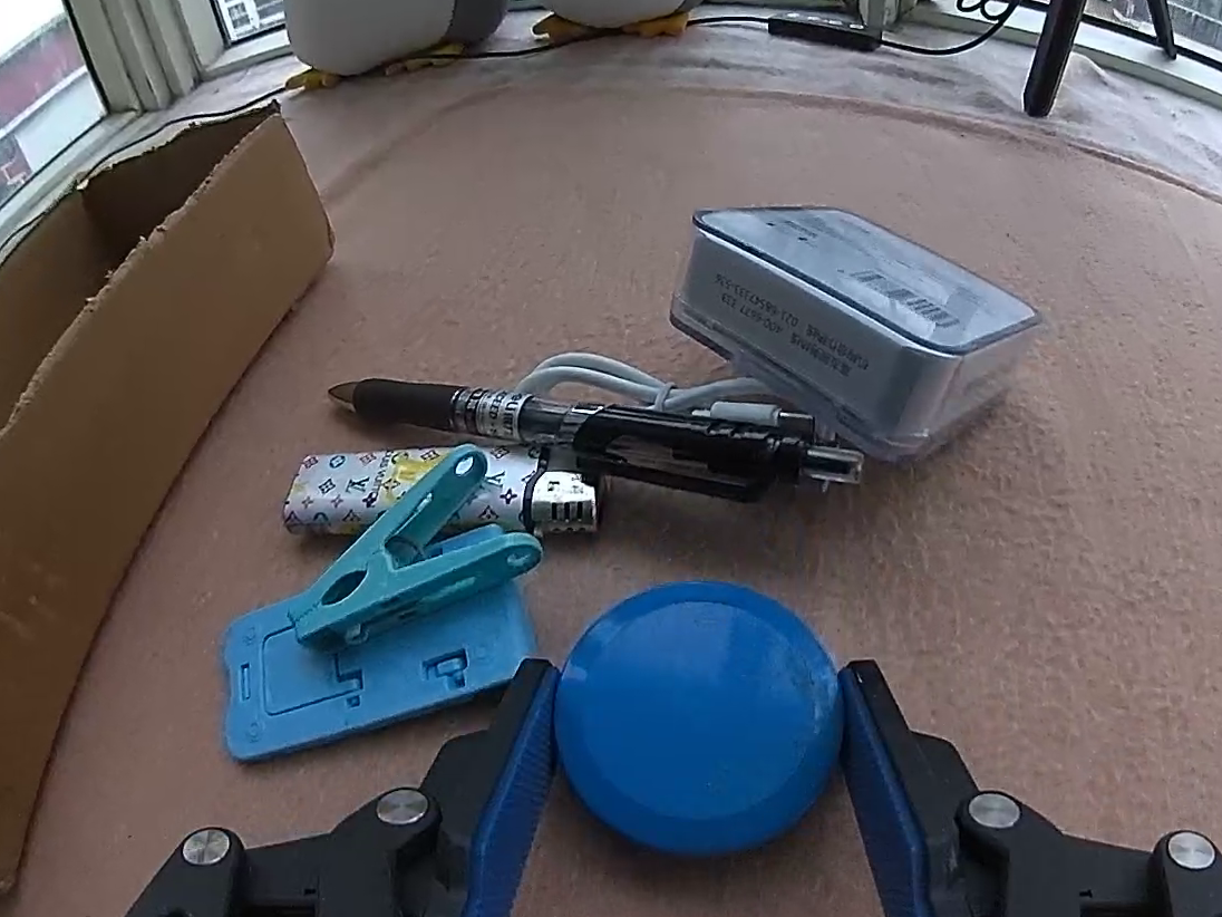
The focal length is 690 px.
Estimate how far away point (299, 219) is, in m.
0.20
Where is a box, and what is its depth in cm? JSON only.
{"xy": [107, 412], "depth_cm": 13.2}
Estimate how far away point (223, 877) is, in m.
0.06
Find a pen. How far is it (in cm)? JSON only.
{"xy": [682, 452], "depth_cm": 13.9}
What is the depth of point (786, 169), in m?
0.24
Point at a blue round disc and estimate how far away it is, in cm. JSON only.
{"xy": [695, 703], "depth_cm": 11.0}
